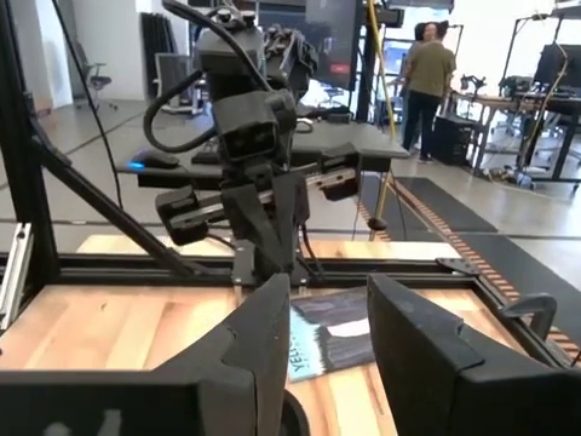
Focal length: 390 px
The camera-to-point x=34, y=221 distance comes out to 1.9 ft.
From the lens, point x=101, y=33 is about 17.2 ft away.
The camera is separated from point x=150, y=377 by 0.1 ft.
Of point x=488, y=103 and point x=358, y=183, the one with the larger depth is point x=488, y=103.
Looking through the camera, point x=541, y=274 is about 7.8 ft away.
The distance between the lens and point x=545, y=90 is 12.2 ft.
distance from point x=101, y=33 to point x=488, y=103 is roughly 16.1 ft
